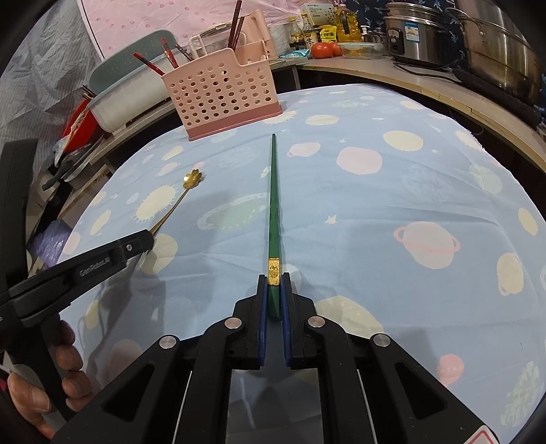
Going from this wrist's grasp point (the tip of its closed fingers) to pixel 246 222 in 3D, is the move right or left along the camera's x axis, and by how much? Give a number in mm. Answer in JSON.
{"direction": "left", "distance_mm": 24}

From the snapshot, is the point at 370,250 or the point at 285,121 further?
the point at 285,121

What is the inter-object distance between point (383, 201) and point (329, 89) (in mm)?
393

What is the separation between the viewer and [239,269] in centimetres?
14.3

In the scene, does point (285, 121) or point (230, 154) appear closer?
point (230, 154)

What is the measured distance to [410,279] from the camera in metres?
0.107

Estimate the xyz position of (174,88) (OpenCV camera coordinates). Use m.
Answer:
(-0.174, -0.243, 0.276)

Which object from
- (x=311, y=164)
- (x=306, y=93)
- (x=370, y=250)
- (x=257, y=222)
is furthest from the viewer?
(x=306, y=93)

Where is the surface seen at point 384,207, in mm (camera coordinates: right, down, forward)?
(84, -17, 146)

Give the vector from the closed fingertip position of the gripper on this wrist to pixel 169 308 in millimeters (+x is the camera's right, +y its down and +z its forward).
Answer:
(-78, 21, 4)

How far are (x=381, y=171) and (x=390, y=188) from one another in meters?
0.024

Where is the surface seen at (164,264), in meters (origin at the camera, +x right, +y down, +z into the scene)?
(-0.095, 0.030, 0.163)

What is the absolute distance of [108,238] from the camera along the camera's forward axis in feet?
0.713

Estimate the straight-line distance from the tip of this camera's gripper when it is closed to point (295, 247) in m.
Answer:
0.031

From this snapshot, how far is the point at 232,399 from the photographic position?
8.6cm

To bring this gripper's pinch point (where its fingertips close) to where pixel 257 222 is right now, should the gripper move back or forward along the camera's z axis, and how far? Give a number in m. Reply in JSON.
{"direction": "forward", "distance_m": 0.039}

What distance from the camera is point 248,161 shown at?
0.774 ft

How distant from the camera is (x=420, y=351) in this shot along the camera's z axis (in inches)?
3.07

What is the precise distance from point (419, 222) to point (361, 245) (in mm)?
52

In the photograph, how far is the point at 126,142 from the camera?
0.526 m

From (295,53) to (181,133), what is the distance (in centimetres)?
64.8

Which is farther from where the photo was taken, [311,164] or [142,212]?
[142,212]

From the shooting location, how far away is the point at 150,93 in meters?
0.508

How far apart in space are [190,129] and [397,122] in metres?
0.349

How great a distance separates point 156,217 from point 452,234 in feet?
0.922

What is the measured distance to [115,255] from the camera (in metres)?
0.106

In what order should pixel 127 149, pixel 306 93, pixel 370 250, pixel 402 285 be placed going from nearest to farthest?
pixel 402 285 < pixel 370 250 < pixel 306 93 < pixel 127 149
